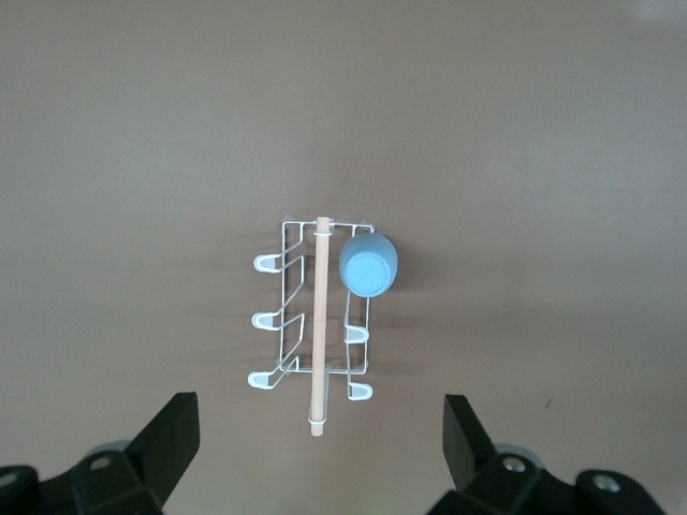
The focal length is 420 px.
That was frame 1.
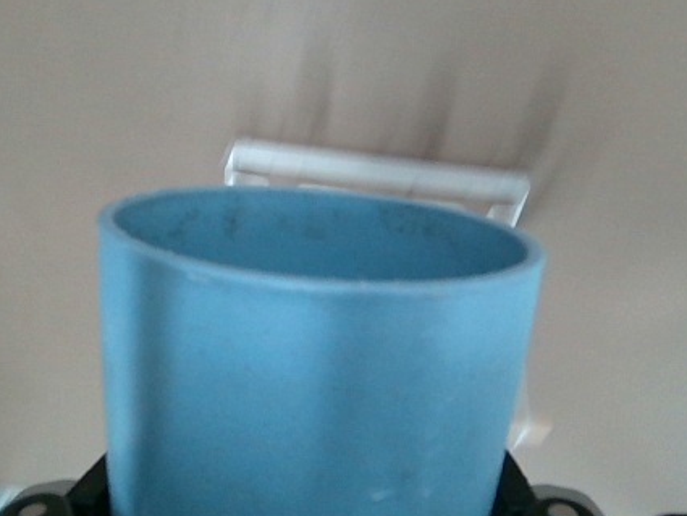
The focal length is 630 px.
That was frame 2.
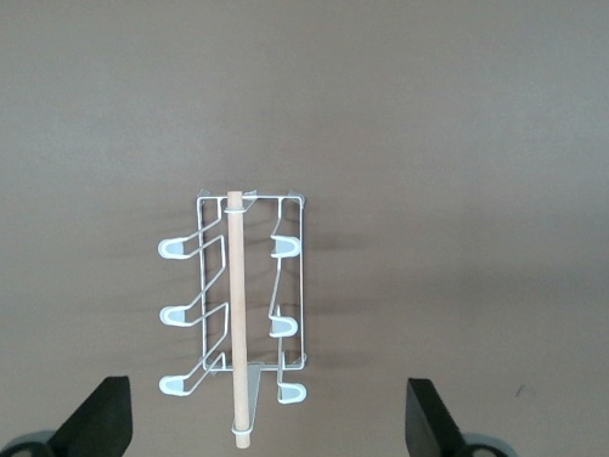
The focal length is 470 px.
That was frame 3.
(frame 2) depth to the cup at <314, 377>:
88mm
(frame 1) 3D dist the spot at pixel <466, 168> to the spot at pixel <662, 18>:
336mm
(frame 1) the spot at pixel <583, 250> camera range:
622mm
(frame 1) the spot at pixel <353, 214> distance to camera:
615mm
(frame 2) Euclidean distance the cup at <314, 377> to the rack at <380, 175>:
400mm
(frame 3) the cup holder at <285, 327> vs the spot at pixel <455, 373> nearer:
the cup holder at <285, 327>
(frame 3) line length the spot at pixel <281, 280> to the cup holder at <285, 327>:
158mm
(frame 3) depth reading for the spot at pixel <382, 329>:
626mm
